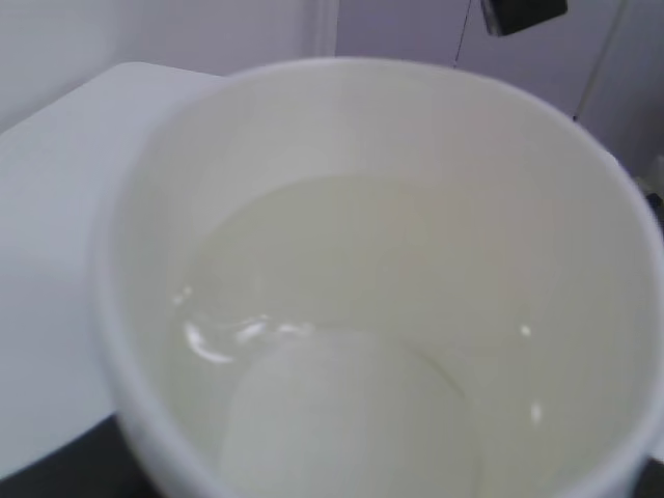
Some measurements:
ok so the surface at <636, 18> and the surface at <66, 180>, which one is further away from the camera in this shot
the surface at <636, 18>

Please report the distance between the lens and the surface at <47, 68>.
21.5 inches

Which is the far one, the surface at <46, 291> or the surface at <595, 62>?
the surface at <595, 62>

